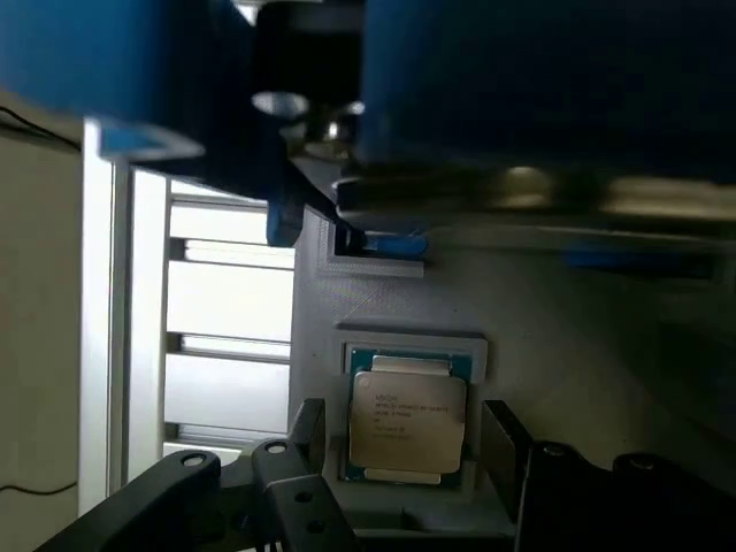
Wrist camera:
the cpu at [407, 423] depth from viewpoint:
16.3 cm.
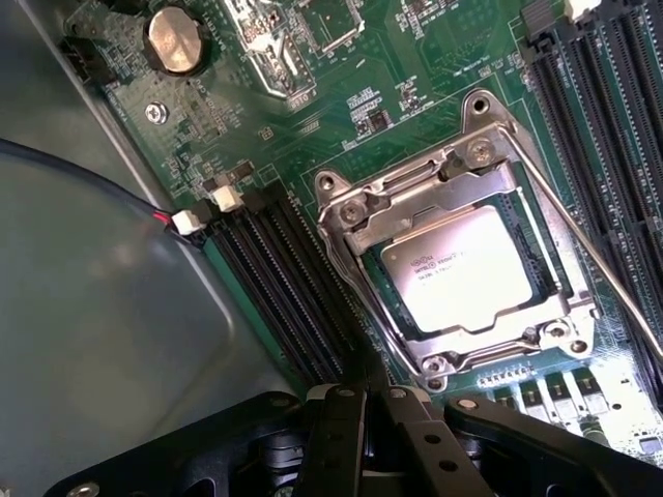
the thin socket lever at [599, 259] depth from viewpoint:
13.1 cm.
